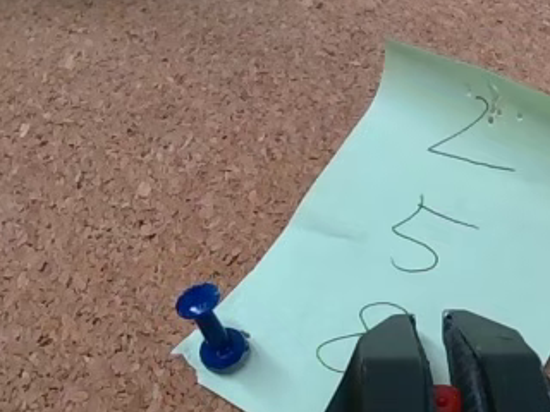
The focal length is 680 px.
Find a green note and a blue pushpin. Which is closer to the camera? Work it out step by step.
Green note: pixel (458, 230), depth ≈ 12.3 cm
Blue pushpin: pixel (213, 332), depth ≈ 10.0 cm
Depths: 10.0 < 12.3
Answer: blue pushpin
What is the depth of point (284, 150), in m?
0.138
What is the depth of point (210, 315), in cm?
9.8
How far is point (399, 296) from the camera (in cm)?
11.4
